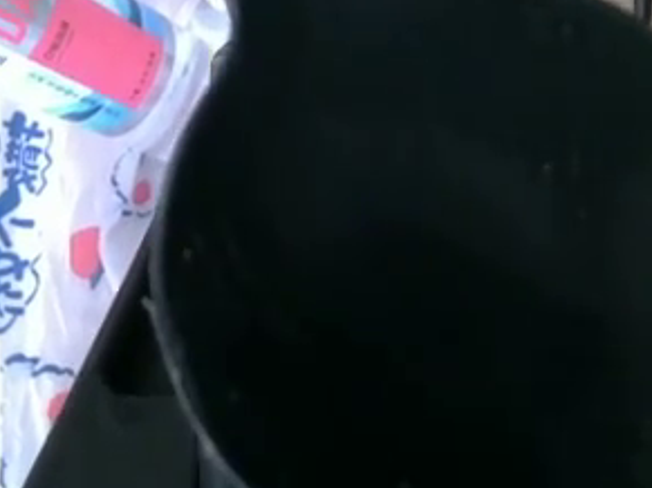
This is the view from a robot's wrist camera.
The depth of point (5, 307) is 32.5 cm.
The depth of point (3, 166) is 31.3 cm.
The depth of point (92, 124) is 28.1 cm.
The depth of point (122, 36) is 26.5 cm.
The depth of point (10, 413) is 32.9 cm.
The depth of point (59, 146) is 32.7 cm.
